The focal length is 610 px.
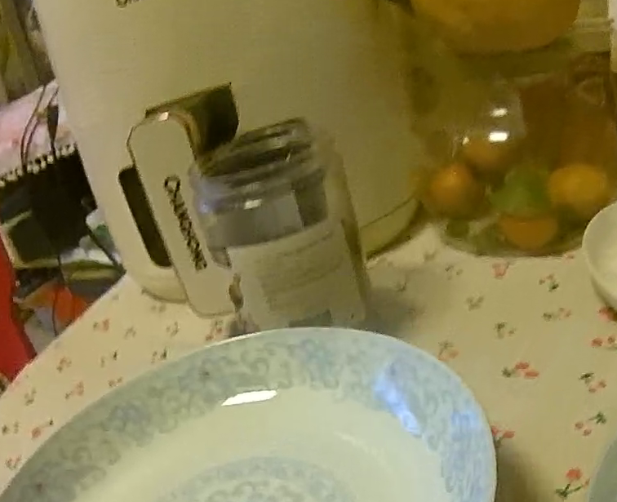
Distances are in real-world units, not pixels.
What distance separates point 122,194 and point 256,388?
0.746 feet

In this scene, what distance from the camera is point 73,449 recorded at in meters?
0.200

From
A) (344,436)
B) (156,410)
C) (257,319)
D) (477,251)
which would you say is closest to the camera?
(344,436)

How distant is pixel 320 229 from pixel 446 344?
0.310 feet

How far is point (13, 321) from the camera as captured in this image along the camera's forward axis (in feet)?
1.672

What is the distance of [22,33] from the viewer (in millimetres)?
1195

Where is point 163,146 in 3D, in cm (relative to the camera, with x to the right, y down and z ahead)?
(-7.6, -5.6, 30.9)

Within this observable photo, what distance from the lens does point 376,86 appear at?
386 millimetres

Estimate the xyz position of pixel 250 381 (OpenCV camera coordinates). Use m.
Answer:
(-0.021, 0.047, 0.218)

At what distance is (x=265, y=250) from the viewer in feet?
0.898

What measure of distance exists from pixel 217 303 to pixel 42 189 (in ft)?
2.423

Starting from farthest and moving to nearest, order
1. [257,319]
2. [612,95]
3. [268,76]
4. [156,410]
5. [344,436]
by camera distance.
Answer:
[612,95] > [268,76] > [257,319] > [156,410] > [344,436]

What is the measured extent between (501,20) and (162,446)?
0.270 metres

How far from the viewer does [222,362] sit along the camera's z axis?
0.220 metres

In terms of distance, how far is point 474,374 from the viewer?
0.284 metres

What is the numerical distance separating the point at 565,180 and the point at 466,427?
26.4cm

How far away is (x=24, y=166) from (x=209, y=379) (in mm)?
860

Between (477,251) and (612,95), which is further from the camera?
(612,95)

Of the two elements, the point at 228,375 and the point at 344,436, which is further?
the point at 228,375

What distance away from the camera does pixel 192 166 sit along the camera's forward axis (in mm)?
309

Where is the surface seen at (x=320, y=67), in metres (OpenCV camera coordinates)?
(0.004, -0.110, 0.356)

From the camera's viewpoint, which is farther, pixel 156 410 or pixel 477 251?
pixel 477 251

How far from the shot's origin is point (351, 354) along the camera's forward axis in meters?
0.201
